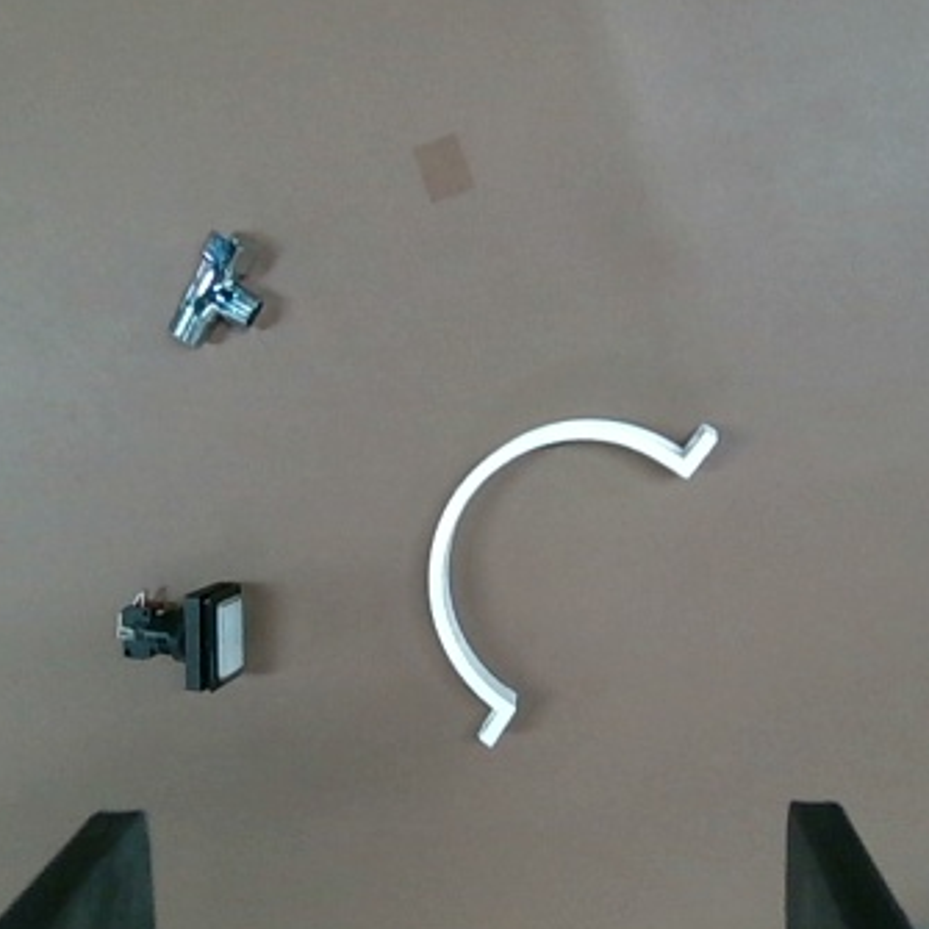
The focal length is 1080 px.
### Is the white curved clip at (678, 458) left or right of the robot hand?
right

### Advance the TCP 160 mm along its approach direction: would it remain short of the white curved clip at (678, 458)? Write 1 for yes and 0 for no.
1

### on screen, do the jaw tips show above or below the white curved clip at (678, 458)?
below

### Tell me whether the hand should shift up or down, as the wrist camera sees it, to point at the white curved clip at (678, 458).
up

